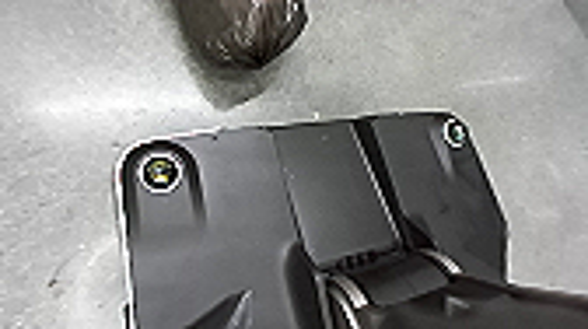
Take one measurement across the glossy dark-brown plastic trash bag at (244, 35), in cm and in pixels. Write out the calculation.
Actual size ≈ 23.0 cm
Edges: (190, 35), (295, 35)
Size in the image = 295 - 190 = 105 px
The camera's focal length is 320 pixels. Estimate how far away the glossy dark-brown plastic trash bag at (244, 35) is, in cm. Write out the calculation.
Distance from the camera = focal length × actual size / size in the image = 320 × 23.0 / 105 = 70.1 cm
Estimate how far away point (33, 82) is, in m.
0.67
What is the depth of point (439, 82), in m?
1.08
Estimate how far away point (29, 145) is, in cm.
64.9
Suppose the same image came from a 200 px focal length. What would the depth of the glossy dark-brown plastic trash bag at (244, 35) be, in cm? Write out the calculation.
Distance from the camera = focal length × actual size / size in the image = 200 × 23.0 / 105 = 43.8 cm
